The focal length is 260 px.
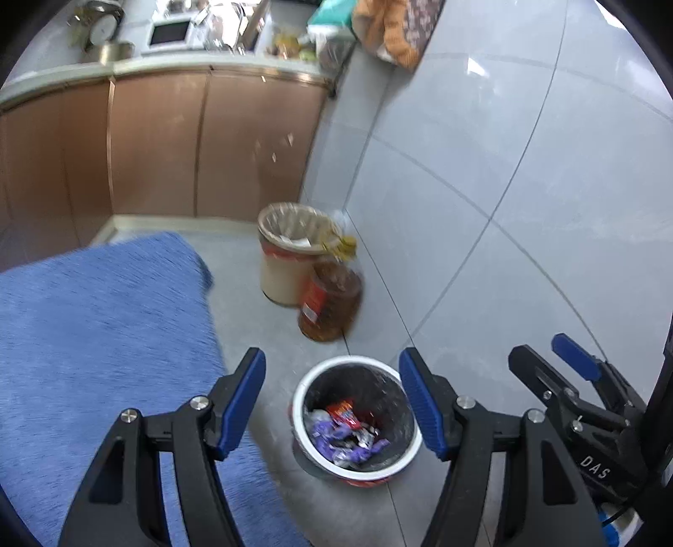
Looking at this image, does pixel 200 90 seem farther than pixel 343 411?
Yes

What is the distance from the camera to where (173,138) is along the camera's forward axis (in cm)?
75.0

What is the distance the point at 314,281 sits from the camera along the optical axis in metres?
0.72

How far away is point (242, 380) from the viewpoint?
0.283ft

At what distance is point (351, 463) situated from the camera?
46.9 centimetres

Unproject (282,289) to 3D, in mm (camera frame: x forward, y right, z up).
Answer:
(853, -167, -23)

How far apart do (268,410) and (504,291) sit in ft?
2.01

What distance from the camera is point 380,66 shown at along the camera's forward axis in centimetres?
58.9

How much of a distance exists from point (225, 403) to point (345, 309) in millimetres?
694

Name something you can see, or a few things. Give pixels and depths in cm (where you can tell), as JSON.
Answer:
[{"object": "red snack packet", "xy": [343, 414], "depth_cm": 50.6}, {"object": "grey floor", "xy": [384, 324], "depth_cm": 64.5}, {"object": "blue cloth", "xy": [92, 328]}]

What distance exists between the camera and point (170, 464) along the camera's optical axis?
0.419 ft

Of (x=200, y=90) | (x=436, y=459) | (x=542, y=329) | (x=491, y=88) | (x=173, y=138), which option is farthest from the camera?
(x=173, y=138)

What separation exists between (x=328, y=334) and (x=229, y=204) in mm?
695

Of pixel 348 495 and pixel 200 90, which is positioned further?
pixel 200 90

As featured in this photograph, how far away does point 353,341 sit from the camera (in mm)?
815

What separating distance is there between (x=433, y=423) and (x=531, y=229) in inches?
13.24

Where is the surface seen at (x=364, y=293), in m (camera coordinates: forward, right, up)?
(0.762, 0.095, -0.032)

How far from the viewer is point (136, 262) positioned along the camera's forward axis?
10.09 inches
